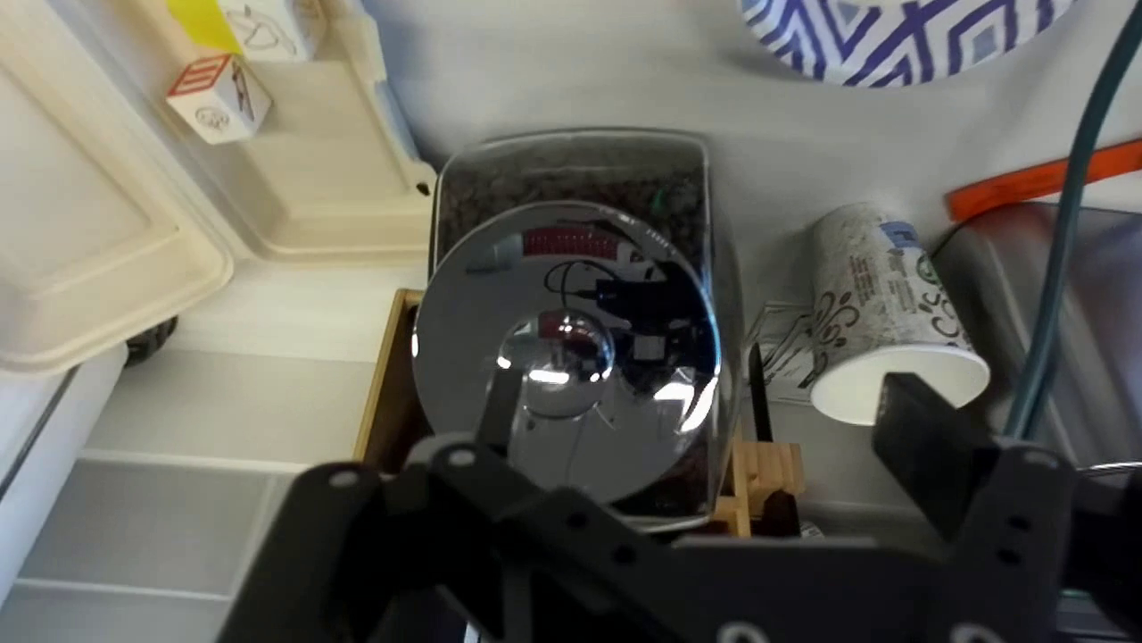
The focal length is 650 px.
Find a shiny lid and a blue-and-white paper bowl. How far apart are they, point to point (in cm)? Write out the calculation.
Shiny lid: pixel (565, 297), depth ≈ 26.7 cm
Blue-and-white paper bowl: pixel (862, 43), depth ≈ 28.6 cm
Offset in the image plane ≈ 17.1 cm
Depth offset = 28.6 − 26.7 = 1.9 cm
Total distance = √(offset in the image plane² + depth offset²) = √(17.1² + 1.9²) = 17.2 cm
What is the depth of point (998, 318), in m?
0.369
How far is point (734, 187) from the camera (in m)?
0.392
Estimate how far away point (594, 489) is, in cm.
26.3
